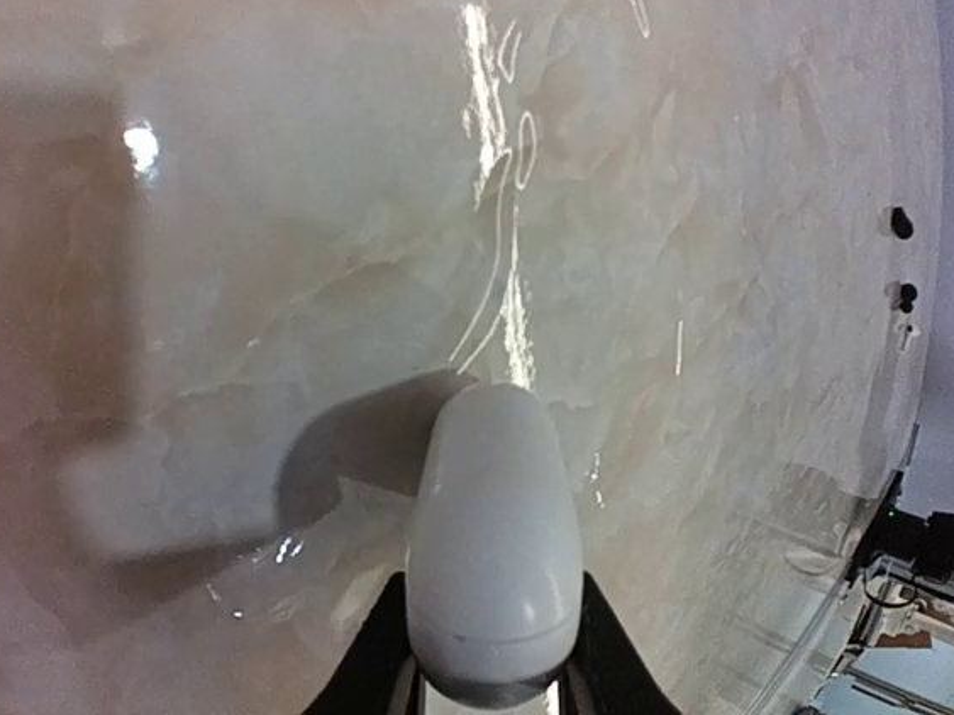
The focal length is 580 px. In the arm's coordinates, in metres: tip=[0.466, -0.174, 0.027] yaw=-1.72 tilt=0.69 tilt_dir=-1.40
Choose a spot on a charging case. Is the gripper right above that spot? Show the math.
Charging case: at (493, 554)
Going straight down, the gripper lands at: (394, 515)
Gap right in the picture ≈ -0.011 m (measured in the arm's xy plane; from this camera angle, the point appears right of the landing spot)
Gap up in the picture ≈ 0.025 m (measured in the arm's xy plane; from this camera angle, the point appears below the landing spot)
Picture right, in the arm's axes = (cos(yaw), sin(yaw)) = (cos(-1.72), sin(-1.72)) = (-0.149, -0.989)
Picture up, in the arm's axes = (-sin(yaw), cos(yaw)) = (0.989, -0.149)
Move = gap right · picture right + gap up · picture up = -0.011 · (-0.149, -0.989) + 0.025 · (0.989, -0.149) = (0.026, 0.007) m
Goal = tip + move = (0.466, -0.174) + (0.026, 0.007) = (0.492, -0.167) m
Length of the move = √(0.026² + 0.007²) = 0.027 m
Lined up (within 0.02 m)? 0.027 ≥ 0.02, so no
